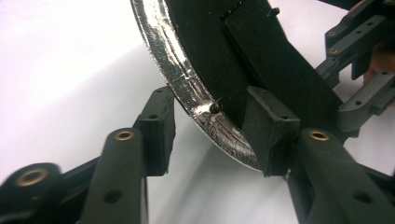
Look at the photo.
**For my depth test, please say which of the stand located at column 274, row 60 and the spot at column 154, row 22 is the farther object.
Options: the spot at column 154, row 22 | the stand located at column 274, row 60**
the stand located at column 274, row 60

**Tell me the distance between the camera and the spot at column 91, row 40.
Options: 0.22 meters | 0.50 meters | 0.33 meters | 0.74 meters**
0.22 meters

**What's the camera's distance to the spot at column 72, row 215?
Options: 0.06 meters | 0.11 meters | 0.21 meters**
0.06 meters

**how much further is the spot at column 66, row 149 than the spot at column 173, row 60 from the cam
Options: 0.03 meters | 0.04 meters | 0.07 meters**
0.04 meters

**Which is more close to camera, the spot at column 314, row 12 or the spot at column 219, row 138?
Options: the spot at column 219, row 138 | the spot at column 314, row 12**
the spot at column 219, row 138

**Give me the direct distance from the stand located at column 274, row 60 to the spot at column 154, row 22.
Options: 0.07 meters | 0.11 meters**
0.07 meters

